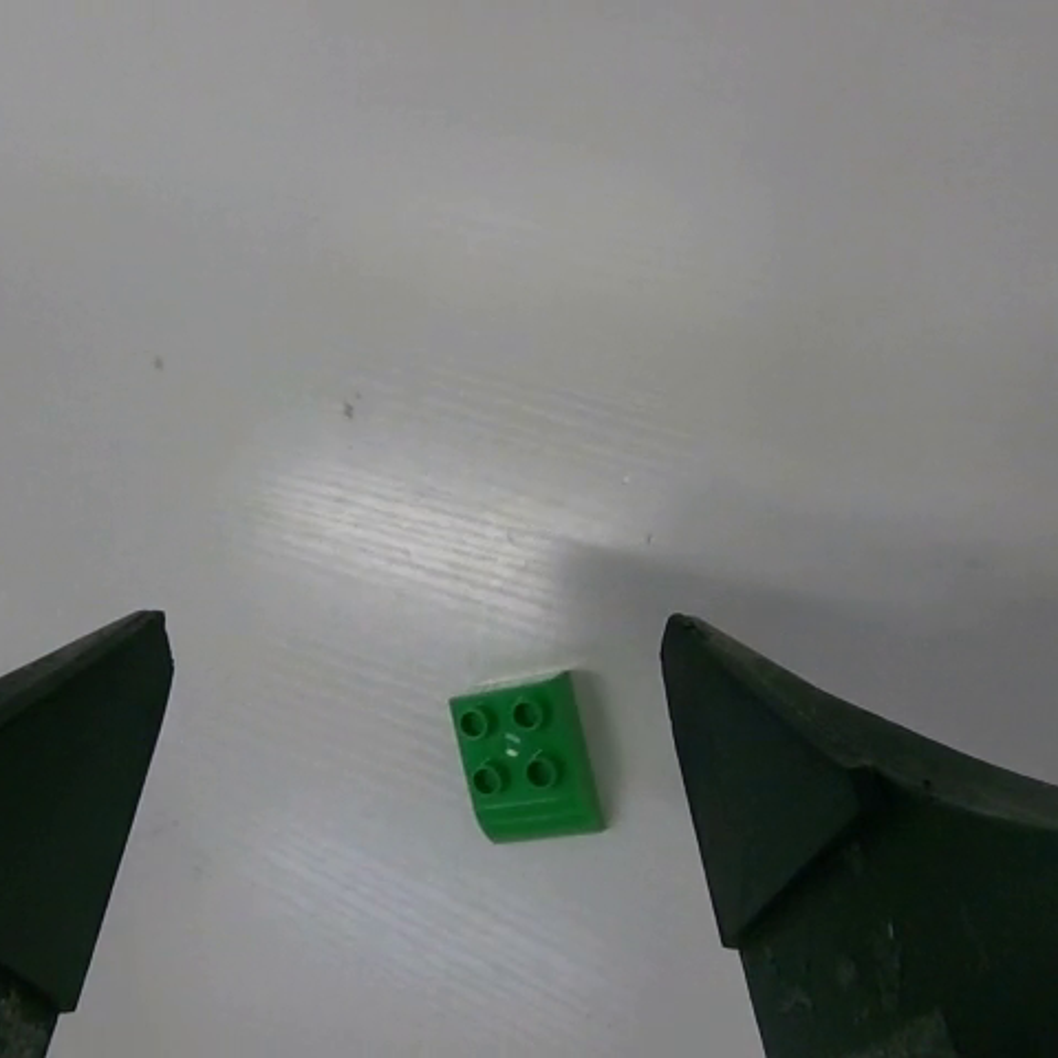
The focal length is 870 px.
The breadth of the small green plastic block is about 3.4 cm.
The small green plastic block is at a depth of 24.1 cm.
